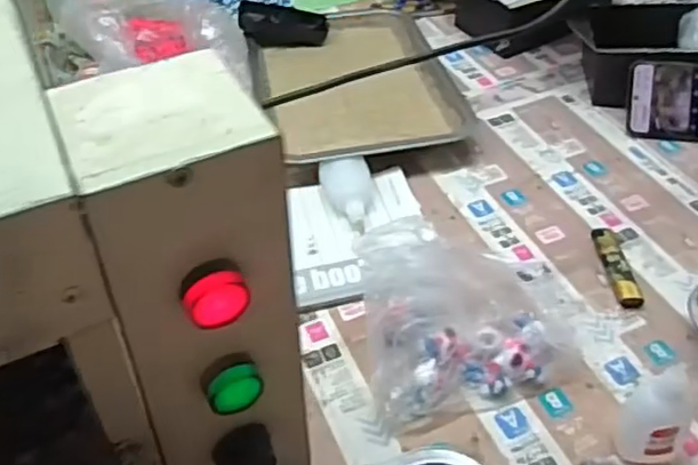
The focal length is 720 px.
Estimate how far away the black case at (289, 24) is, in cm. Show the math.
Edge pixels: (238, 22), (328, 32)
Real span ~ 11.4 cm
Apparent span = sqrt((328 - 238)**2 + (32 - 22)**2) = 91 px
Distance from the camera = focal length * real span / apparent span = 720 * 11.4 / 91 = 90.2 cm
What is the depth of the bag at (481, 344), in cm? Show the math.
Edge pixels: (368, 331), (571, 331)
Real span ~ 14.5 cm
Apparent span = 571 - 368 = 203 px
Distance from the camera = focal length * real span / apparent span = 720 * 14.5 / 203 = 51.4 cm
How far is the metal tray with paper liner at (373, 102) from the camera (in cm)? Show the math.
Edge pixels: (269, 112), (453, 79)
Real span ~ 21.1 cm
Apparent span = sqrt((453 - 269)**2 + (112 - 79)**2) = 187 px
Distance from the camera = focal length * real span / apparent span = 720 * 21.1 / 187 = 81.2 cm
